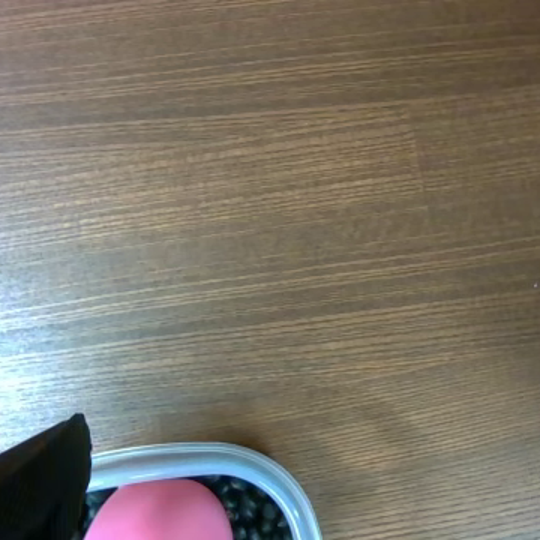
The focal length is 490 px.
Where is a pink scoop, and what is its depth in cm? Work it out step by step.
Pixel: (162, 509)
Edges: (99, 510), (224, 510)
Size in the image = 224 - 99 = 125 px
Physical size ≈ 5.2 cm
Distance from the camera = focal length × physical size / size in the image = 490 × 5.2 / 125 = 20.4 cm
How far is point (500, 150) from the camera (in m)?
0.28
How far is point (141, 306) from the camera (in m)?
0.27
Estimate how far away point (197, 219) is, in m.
0.28
